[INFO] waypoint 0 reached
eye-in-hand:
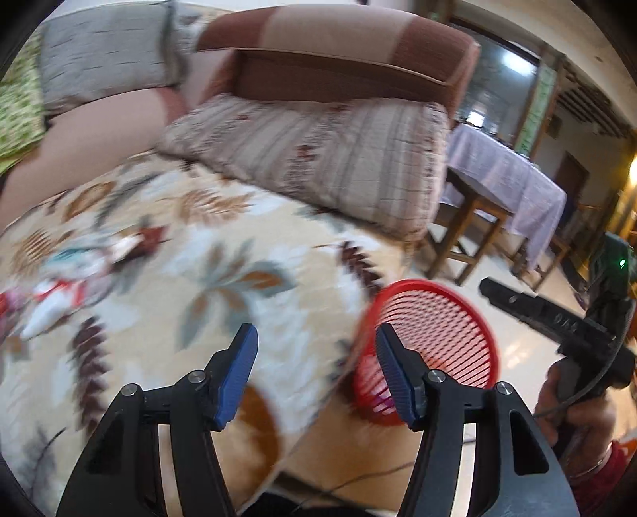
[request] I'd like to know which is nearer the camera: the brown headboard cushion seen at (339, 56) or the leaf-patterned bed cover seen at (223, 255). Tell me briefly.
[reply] I'd say the leaf-patterned bed cover.
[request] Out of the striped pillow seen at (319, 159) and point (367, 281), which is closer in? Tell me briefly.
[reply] Point (367, 281) is nearer.
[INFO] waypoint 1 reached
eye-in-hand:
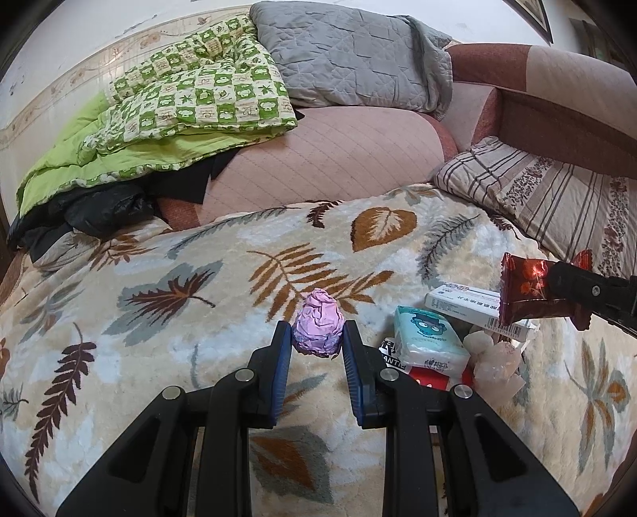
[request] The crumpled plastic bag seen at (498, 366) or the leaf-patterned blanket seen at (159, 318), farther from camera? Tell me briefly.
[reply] It would be the leaf-patterned blanket.
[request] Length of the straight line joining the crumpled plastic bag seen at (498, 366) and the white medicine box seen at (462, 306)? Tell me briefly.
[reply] The distance is about 6.8 centimeters.
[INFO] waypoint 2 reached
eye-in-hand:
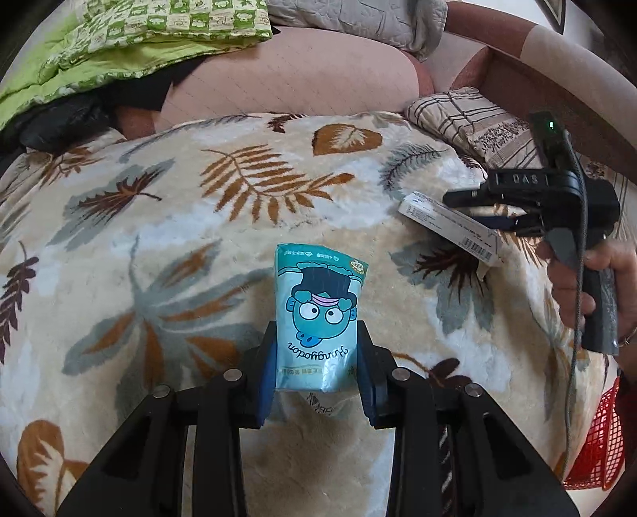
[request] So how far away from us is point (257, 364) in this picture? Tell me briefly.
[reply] It's roughly 8.4 centimeters from the lens.
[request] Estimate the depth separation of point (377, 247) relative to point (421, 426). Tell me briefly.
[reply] Approximately 15.1 centimeters.
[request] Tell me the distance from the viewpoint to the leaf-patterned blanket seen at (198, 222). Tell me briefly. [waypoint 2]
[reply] 18.5 centimeters.
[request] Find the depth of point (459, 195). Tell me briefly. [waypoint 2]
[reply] Somewhere near 19.8 centimeters.
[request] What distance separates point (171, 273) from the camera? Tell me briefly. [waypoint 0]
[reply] Maybe 27.1 centimeters.
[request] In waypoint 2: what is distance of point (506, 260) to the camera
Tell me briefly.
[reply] It's about 22.8 centimeters away.
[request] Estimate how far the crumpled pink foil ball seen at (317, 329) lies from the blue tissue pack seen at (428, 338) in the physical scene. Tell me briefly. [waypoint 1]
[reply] Looks like 9.9 centimeters.
